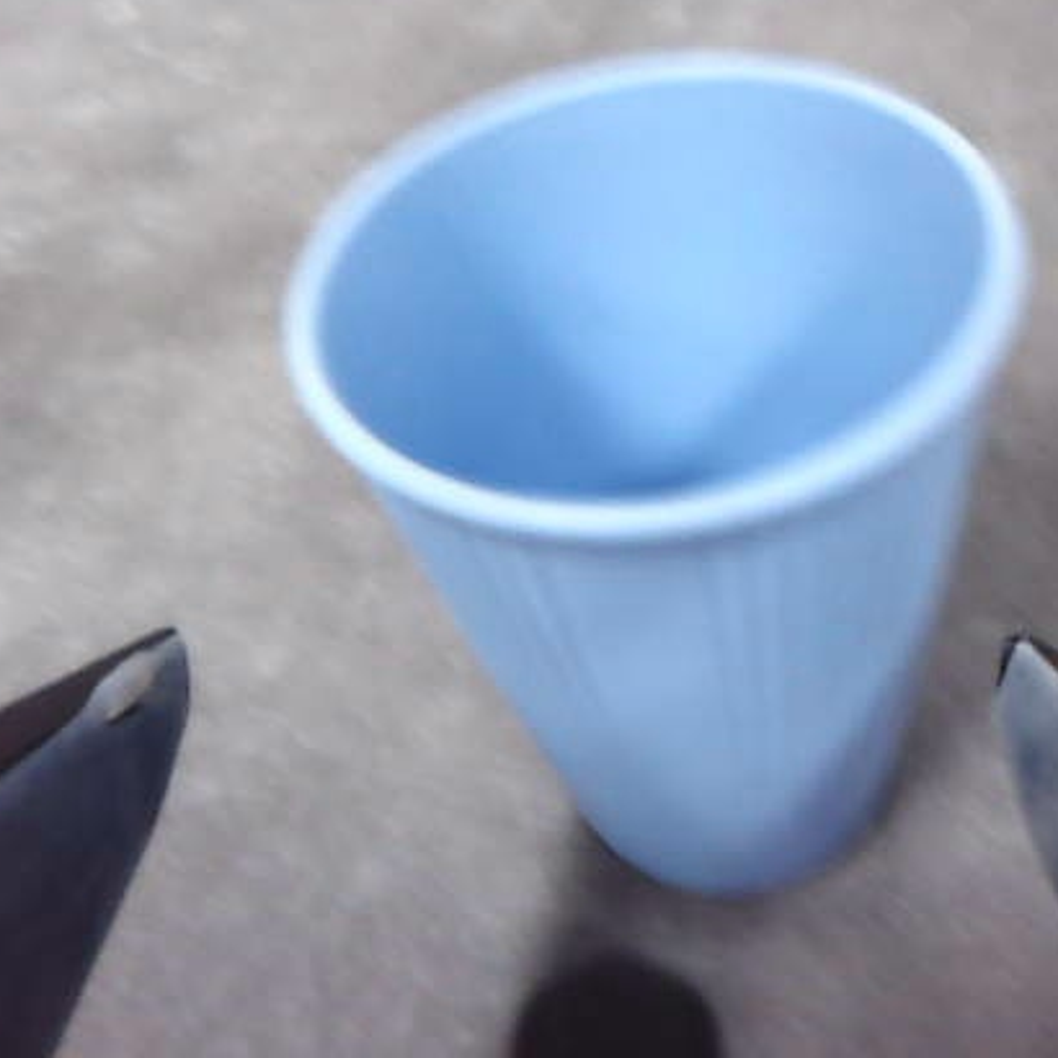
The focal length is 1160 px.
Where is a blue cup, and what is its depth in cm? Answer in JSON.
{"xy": [648, 334], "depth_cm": 18.1}
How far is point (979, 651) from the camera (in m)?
0.209
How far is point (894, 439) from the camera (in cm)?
11.0
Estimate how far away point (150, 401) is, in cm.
29.6
